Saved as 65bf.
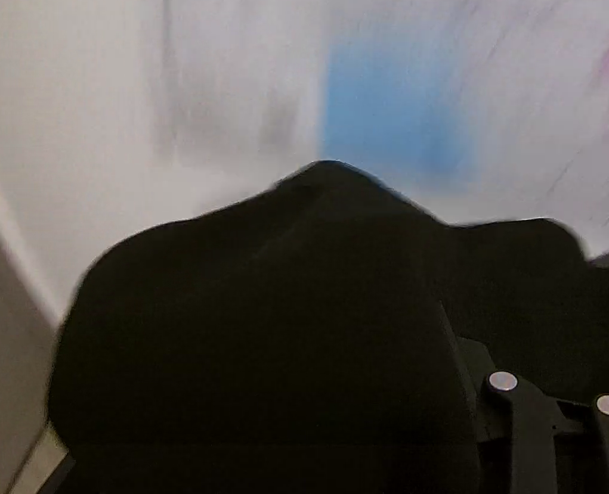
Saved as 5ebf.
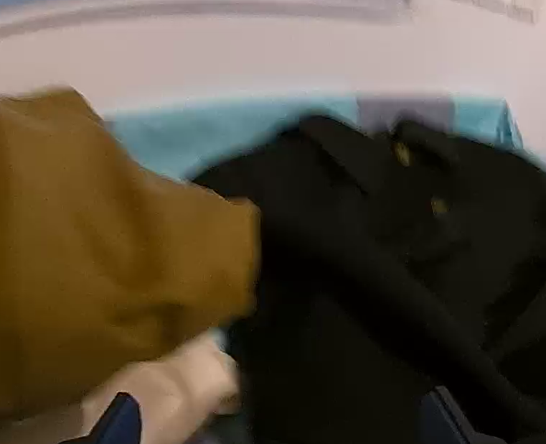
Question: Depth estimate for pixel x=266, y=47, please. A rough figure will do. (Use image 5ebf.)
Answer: 412mm

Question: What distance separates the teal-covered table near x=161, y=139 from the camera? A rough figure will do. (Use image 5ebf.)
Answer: 382mm

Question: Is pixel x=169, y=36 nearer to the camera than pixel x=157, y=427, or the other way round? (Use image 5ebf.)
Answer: pixel x=157, y=427

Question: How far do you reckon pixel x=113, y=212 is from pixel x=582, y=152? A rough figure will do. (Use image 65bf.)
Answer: 496mm

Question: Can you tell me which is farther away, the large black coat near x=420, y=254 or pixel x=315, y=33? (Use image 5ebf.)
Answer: pixel x=315, y=33

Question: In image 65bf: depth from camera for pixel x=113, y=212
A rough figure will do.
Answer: 430mm

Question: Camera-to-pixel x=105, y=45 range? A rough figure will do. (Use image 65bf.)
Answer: 244mm

